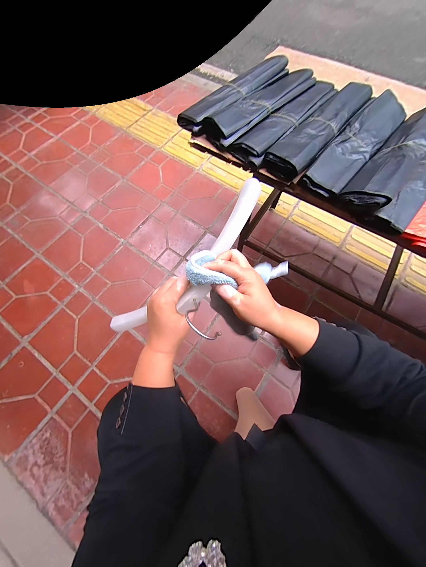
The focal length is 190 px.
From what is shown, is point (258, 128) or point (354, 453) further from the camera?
point (258, 128)

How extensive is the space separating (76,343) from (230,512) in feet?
2.927

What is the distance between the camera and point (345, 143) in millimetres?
422

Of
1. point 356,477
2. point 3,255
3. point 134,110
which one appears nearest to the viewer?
point 356,477

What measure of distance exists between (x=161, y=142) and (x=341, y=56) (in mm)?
1754

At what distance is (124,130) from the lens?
4.307 feet

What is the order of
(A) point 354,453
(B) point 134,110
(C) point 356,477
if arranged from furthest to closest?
(B) point 134,110, (A) point 354,453, (C) point 356,477

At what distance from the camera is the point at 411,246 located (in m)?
0.385

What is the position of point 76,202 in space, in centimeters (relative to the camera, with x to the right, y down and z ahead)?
(-79.1, -46.9, 111.3)

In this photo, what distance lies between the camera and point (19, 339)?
83.9 cm

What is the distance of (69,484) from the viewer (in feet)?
2.197

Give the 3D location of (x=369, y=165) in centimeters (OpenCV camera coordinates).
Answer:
(32.2, -24.4, 39.6)

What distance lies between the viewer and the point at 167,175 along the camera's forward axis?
1.158 metres

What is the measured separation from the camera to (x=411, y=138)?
38.7 cm

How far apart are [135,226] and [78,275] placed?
37.7 cm

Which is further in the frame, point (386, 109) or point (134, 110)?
point (134, 110)

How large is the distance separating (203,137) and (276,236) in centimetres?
63.7

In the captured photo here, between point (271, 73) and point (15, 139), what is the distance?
1.782 m

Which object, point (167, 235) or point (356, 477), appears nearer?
point (356, 477)

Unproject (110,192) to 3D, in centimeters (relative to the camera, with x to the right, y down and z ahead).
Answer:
(-60.1, -53.6, 113.0)

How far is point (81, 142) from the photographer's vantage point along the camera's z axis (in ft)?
4.222

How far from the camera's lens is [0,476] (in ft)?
2.235

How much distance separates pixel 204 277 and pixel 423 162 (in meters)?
0.507
